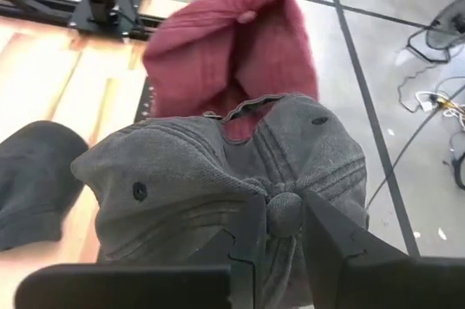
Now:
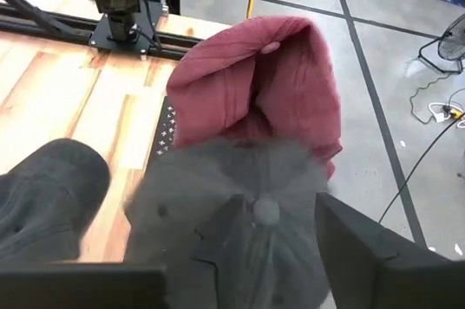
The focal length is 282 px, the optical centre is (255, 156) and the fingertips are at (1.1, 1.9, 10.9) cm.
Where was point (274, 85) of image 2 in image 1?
[252, 58]
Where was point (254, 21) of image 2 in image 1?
out of view
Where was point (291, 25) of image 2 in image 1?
out of view
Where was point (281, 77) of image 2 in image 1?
[259, 49]
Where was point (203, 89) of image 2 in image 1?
[180, 60]
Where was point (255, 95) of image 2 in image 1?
[234, 69]
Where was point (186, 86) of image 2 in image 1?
[163, 56]
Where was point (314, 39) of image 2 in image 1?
[289, 7]
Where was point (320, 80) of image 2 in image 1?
[296, 50]
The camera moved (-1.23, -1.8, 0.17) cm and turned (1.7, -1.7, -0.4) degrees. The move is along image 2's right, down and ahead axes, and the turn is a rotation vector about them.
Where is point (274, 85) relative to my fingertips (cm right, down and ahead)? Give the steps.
In image 1: (252, 58)
Lens distortion: small
Corrected for the turn = (252, 58) rotated by (-1.7, 1.7, 0.4) degrees = (261, 67)
Shift in y = 67 - 85 = -18 px
Pixels from centre = 67 - 156 = -89 px
Depth = (focal length * move down - pixels from centre * move ahead) / shift = (282 * (-1.8) - (-89) * 0.17) / (-18) = (-507.6 - (-15.13)) / (-18) = -492.47 / (-18) = 27.4 cm
Right of the camera = (x - centre x) * depth / focal length = (274 - 255) * 27.4 / 282 = 1.8 cm
Down from the camera = (y - centre y) * depth / focal length = (85 - 156) * 27.4 / 282 = -6.9 cm
From the fingertips = (right, down, depth) - fingertips = (1.8, -6.9, 27.4) - (1.1, 1.9, 10.9) = (0.7, -8.8, 16.5) cm
Between the fingers? no
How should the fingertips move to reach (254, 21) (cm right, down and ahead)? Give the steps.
In image 1: out of view, so can't triangulate
Estimated depth: about 23.3 cm
Right of the camera = (x - centre x) * depth / focal length = (254 - 255) * 23.3 / 282 = -0.1 cm
Down from the camera = (y - centre y) * depth / focal length = (21 - 156) * 23.3 / 282 = -11.2 cm
From the fingertips = (right, down, depth) - fingertips = (-0.1, -11.2, 23.3) - (1.1, 1.9, 10.9) = (-1.2, -13.1, 12.4) cm
Between the fingers? no
